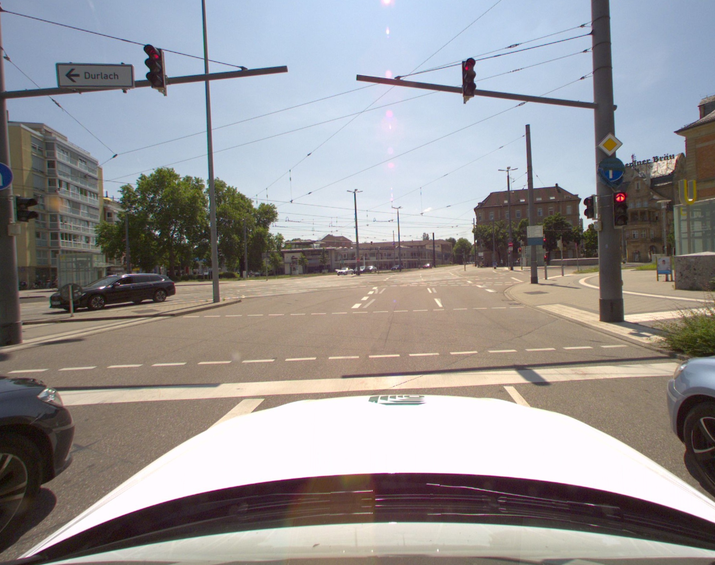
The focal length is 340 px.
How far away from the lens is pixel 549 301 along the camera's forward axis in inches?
489

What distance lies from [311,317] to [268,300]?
667 centimetres

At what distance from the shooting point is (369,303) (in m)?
14.7

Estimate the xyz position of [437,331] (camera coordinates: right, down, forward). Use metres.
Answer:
(1.92, 1.12, 7.89)

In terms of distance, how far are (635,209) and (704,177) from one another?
6174cm

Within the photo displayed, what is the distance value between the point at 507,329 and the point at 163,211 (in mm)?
63991

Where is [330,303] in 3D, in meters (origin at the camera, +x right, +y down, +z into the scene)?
(-1.05, 0.88, 14.85)

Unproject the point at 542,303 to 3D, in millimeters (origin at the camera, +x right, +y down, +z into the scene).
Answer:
(6904, 790, 12123)

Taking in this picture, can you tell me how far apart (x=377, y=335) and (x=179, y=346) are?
13.2ft

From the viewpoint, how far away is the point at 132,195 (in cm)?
6390

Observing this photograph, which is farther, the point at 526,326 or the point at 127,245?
the point at 127,245

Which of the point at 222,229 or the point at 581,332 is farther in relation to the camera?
the point at 222,229

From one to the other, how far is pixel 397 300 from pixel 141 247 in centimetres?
6350

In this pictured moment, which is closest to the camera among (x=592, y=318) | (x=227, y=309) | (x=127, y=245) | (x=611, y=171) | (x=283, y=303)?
(x=611, y=171)

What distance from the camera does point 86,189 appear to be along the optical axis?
211 feet

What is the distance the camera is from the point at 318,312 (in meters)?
12.2

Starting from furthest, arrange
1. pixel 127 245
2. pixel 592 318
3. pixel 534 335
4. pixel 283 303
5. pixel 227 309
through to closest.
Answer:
pixel 127 245 > pixel 283 303 > pixel 227 309 > pixel 592 318 > pixel 534 335

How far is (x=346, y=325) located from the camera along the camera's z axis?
925 centimetres

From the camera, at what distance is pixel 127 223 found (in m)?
60.7

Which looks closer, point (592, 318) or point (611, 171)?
point (611, 171)

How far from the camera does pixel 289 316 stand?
37.3 feet

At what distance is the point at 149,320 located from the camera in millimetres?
11316

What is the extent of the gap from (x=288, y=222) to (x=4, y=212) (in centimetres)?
4840
